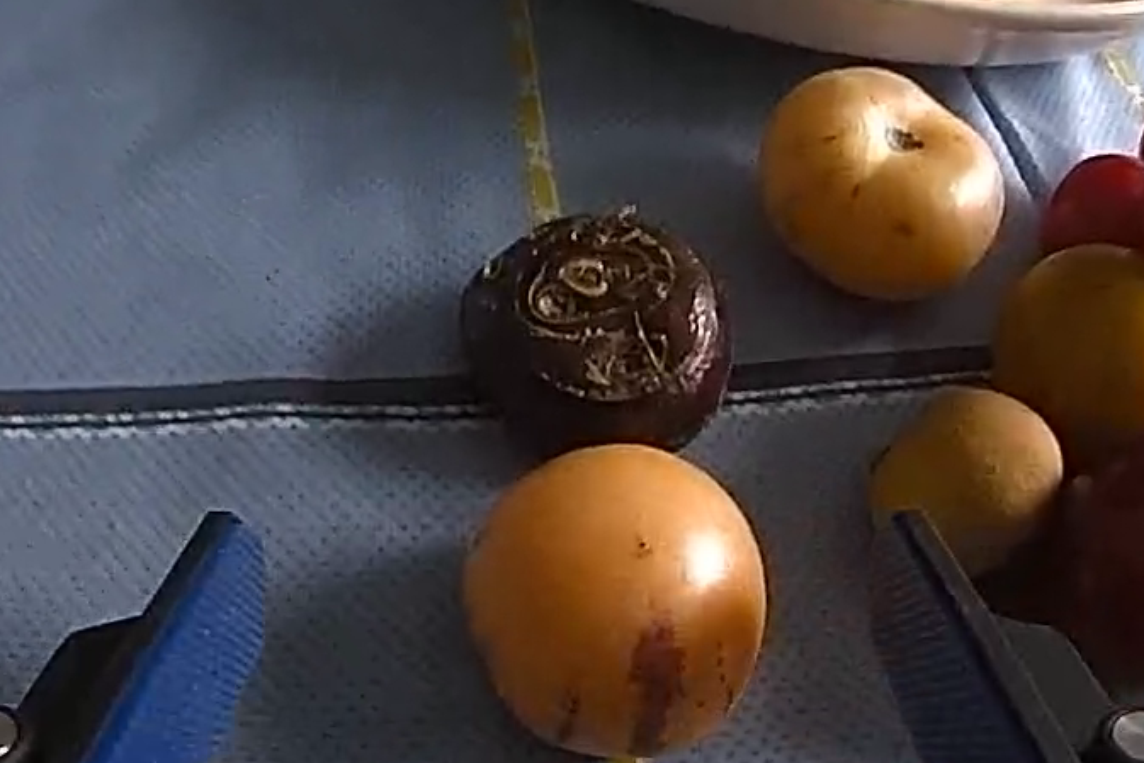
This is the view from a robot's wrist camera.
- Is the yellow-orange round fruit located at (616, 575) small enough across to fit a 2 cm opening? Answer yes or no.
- No
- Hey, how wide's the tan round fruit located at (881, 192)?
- 4.3 cm
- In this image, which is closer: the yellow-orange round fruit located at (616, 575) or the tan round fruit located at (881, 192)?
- The yellow-orange round fruit
